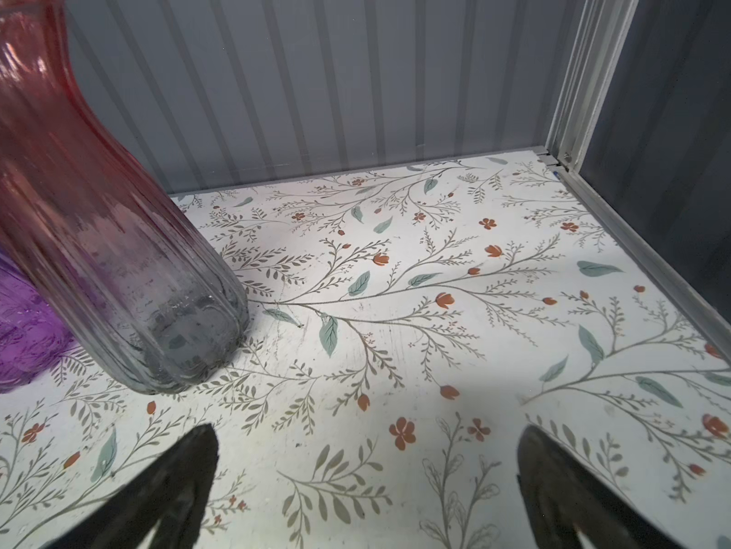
- The surface at (430, 172) is how far from the camera? Reply in plain English.
- The scene depth at the surface at (430, 172) is 39.7 cm.
- Would you say the surface at (446, 217) lies more than 20 cm from where the camera is? Return a boolean.
- true
- How far does the surface at (712, 462) lie from the point of view of this shot? Reply in plain English.
- Measured from the camera, the surface at (712, 462) is 16.4 cm away.
- Given the surface at (412, 33) and the surface at (209, 442), return the one closer to the camera. Reply in plain English.
- Checking the surface at (412, 33) against the surface at (209, 442), the one with less depth is the surface at (209, 442).
